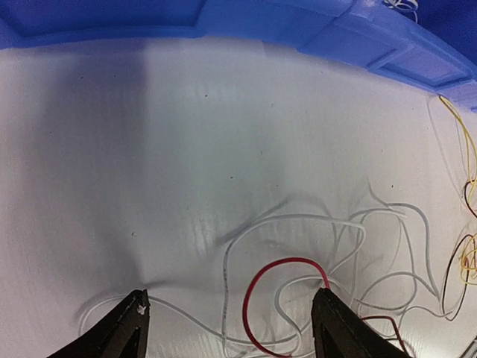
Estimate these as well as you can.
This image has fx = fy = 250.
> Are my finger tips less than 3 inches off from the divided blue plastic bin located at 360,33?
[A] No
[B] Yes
[A] No
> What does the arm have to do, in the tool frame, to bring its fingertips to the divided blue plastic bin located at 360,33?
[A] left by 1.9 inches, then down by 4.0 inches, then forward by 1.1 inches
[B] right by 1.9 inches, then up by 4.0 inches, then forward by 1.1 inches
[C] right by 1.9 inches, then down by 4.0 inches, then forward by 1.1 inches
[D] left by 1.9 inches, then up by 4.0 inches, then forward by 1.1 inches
[B] right by 1.9 inches, then up by 4.0 inches, then forward by 1.1 inches
